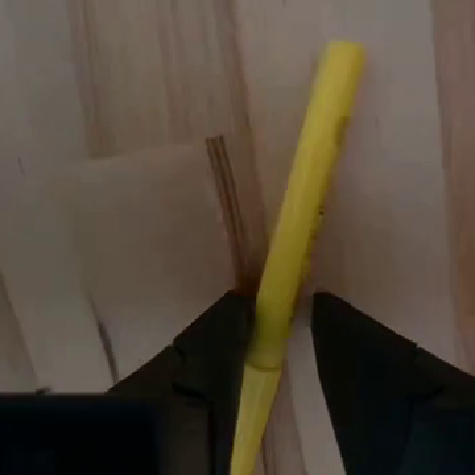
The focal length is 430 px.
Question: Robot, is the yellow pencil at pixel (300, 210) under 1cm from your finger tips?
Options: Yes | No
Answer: No

